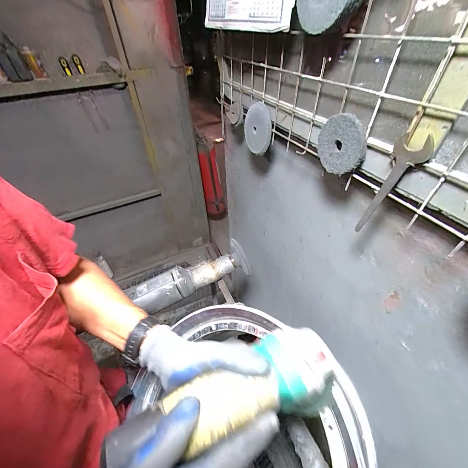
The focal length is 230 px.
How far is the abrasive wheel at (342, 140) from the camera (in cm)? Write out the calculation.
Edge pixels: (341, 112), (340, 175)
True size ≈ 10.1 cm
Apparent size = √((341 - 340)² + (175 - 112)²) = 63 px
Depth = focal length × true size / apparent size = 230 × 10.1 / 63 = 36.9 cm
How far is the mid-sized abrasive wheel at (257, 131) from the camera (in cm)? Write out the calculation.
Edge pixels: (257, 101), (257, 155)
True size ≈ 13.6 cm
Apparent size = 155 - 101 = 54 px
Depth = focal length × true size / apparent size = 230 × 13.6 / 54 = 57.9 cm
